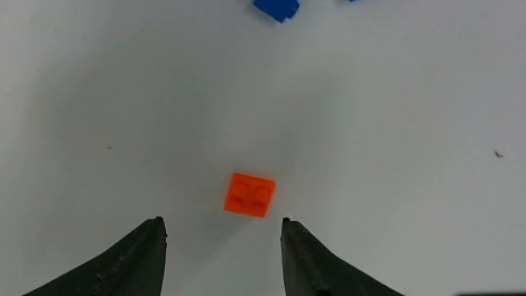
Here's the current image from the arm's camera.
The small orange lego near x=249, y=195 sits 15.9 centimetres from the camera.
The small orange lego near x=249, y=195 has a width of 1.6 centimetres.
